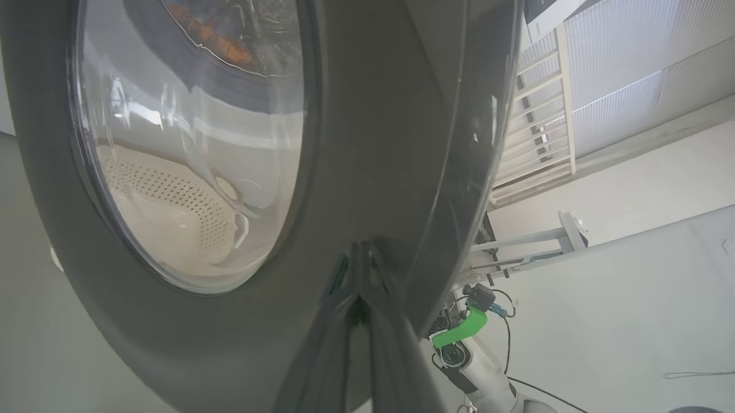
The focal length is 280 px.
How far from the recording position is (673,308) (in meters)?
1.001

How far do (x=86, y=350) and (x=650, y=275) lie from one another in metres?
1.707

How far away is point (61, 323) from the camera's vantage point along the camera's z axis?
40.1 centimetres

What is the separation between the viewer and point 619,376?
1.038 m

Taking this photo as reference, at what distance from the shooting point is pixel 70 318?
1.353ft

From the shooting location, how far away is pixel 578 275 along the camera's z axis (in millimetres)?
1240

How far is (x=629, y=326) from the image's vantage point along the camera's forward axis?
1.072 metres

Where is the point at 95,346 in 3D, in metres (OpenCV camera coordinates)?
(-0.433, 0.231, 0.419)

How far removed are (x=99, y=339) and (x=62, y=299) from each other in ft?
0.275

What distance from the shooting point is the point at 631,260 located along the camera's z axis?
1.131 meters

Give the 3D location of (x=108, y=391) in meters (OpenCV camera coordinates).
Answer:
(-0.401, 0.294, 0.407)

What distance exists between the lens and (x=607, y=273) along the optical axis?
3.849ft

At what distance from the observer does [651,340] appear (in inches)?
39.94

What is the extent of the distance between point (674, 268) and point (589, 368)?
517mm

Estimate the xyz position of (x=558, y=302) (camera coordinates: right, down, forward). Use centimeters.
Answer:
(86.7, 46.4, 125.8)
